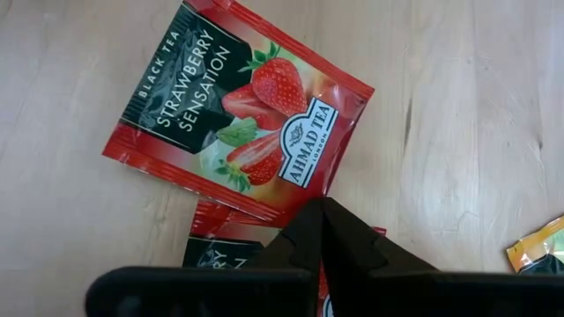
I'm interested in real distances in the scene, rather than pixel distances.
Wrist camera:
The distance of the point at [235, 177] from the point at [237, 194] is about 0.5 cm.
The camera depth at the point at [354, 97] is 11.2 cm.
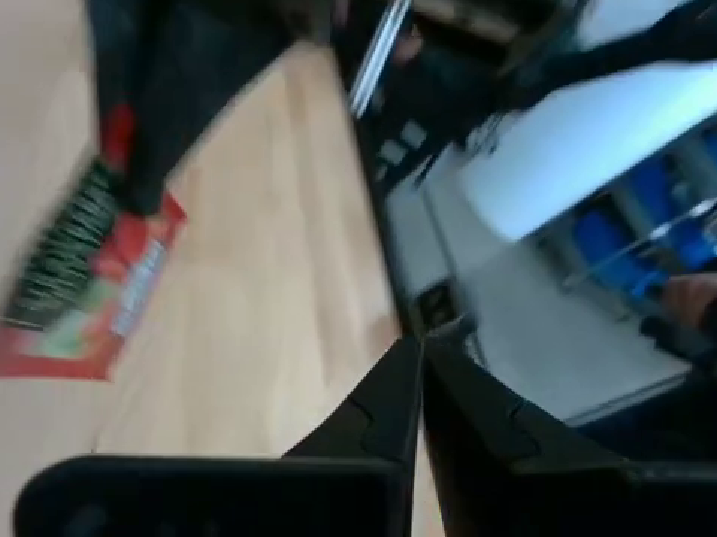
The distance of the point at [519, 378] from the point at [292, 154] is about 230.1 cm.
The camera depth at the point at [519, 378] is 245.8 cm.
